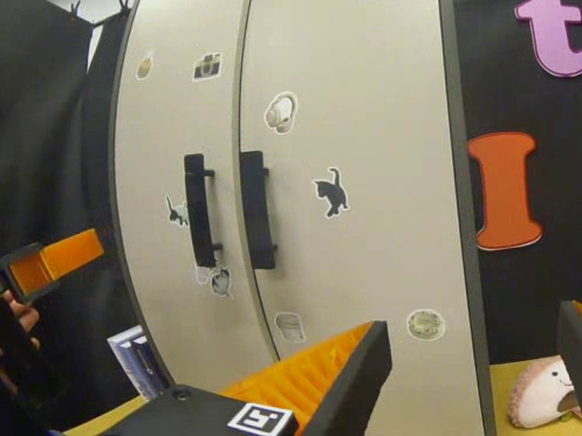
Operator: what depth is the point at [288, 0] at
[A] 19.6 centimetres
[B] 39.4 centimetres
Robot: [B] 39.4 centimetres
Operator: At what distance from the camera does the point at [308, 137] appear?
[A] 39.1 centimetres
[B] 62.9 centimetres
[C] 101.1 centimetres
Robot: [A] 39.1 centimetres
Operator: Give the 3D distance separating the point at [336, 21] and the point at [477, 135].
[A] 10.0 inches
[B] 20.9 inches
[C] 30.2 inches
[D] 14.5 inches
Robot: [B] 20.9 inches
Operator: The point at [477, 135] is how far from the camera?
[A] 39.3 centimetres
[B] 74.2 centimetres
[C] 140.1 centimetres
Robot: [B] 74.2 centimetres
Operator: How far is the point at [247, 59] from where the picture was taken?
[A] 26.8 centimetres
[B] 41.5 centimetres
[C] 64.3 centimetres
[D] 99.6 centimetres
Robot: [B] 41.5 centimetres
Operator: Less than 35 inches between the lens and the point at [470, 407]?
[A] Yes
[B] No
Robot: [A] Yes
